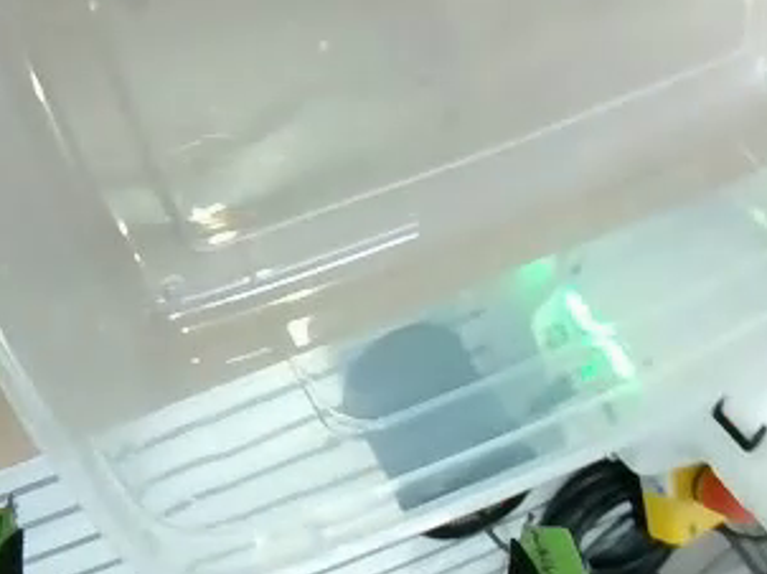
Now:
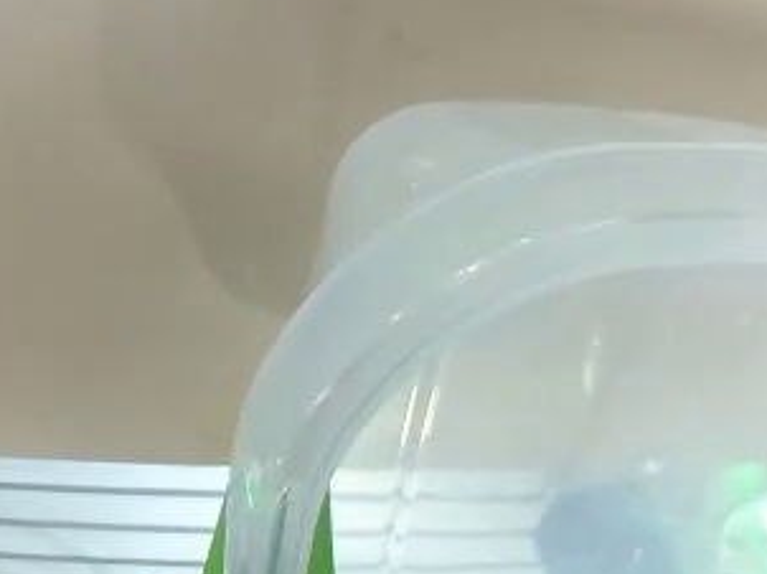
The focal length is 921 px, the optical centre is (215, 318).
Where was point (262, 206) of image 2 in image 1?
out of view
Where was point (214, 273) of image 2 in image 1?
out of view
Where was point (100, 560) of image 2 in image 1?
out of view
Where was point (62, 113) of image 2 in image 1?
out of view
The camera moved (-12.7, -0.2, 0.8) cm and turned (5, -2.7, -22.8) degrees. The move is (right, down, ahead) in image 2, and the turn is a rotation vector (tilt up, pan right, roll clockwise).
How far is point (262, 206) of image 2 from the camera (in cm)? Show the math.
In image 1: out of view, so can't triangulate
Depth by eye ≈ 27.8 cm
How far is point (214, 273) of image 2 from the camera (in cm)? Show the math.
In image 1: out of view, so can't triangulate
Depth by eye ≈ 29.1 cm
